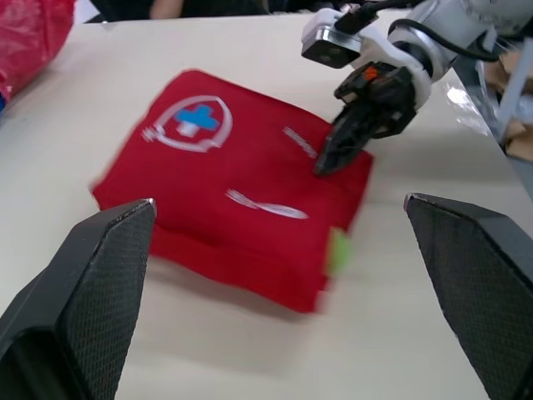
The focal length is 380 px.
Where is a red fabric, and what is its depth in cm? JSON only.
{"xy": [221, 227], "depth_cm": 23.4}
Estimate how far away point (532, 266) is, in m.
0.06
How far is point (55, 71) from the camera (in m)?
0.57
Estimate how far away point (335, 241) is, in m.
0.25
